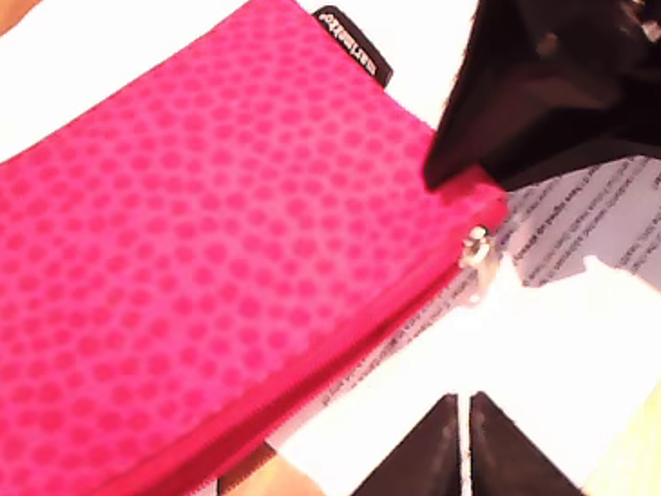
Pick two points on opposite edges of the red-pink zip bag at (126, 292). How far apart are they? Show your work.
Actual size: about 12.1 cm
Edge pixels: (33, 146), (234, 461)
Apparent size = sqrt((234 - 33)^2 + (461 - 146)^2) = 374 px
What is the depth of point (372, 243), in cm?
25.3
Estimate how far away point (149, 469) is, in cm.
22.3
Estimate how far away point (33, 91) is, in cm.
33.7
